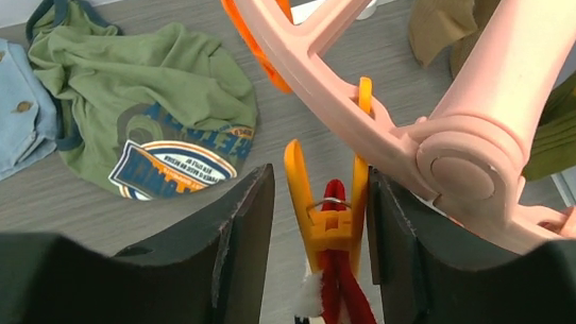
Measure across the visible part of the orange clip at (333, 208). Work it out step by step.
Real size ≈ 2.4 cm
Endpoints: (294, 204), (364, 212)
Apparent size = sqrt((364 - 294)^2 + (212 - 204)^2) = 70 px
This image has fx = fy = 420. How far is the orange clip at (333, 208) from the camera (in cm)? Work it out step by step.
Distance from the camera = focal length * real size / apparent size = 420 * 2.4 / 70 = 14.4 cm
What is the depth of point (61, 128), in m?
0.537
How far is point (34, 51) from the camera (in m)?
0.545
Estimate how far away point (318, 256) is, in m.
0.145
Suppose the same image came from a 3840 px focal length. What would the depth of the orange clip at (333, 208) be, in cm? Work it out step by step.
Distance from the camera = focal length * real size / apparent size = 3840 * 2.4 / 70 = 131.7 cm
